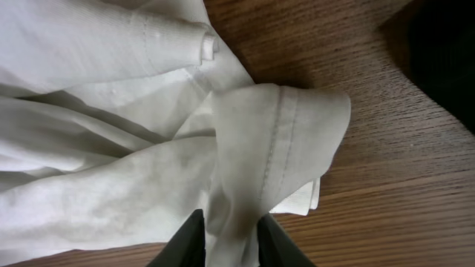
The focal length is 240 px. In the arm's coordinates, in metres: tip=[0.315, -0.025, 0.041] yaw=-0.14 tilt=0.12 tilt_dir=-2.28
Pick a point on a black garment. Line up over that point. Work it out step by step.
Black garment: pixel (442, 25)
Spot straight below the gripper: (234, 221)
Error right in the image ≈ 0.077 m
Error up in the image ≈ 0.067 m
Image right, in the arm's axes = (cos(yaw), sin(yaw)) = (cos(-0.14), sin(-0.14)) = (0.990, -0.140)
Image up, in the arm's axes = (-sin(yaw), cos(yaw)) = (0.140, 0.990)
Move = error right × image right + error up × image up = 0.077 × (0.990, -0.140) + 0.067 × (0.140, 0.990) = (0.086, 0.056) m
New position = tip + move = (0.315, -0.025) + (0.086, 0.056) = (0.401, 0.031) m
Length of the move = √(0.086² + 0.056²) = 0.103 m
Lined up to begin with (within 0.02 m)? 0.103 ≥ 0.02, so no
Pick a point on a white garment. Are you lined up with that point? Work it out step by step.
White garment: pixel (147, 137)
Spot straight below the gripper: (234, 221)
Error right in the image ≈ -0.053 m
Error up in the image ≈ 0.008 m
Image right, in the arm's axes = (cos(yaw), sin(yaw)) = (cos(-0.14), sin(-0.14)) = (0.990, -0.140)
Image up, in the arm's axes = (-sin(yaw), cos(yaw)) = (0.140, 0.990)
Move = error right × image right + error up × image up = -0.053 × (0.990, -0.140) + 0.008 × (0.140, 0.990) = (-0.051, 0.015) m
New position = tip + move = (0.315, -0.025) + (-0.051, 0.015) = (0.264, -0.010) m
Length of the move = √((-0.051)² + 0.015²) = 0.053 m
Lined up (within 0.02 m)? 0.053 ≥ 0.02, so no
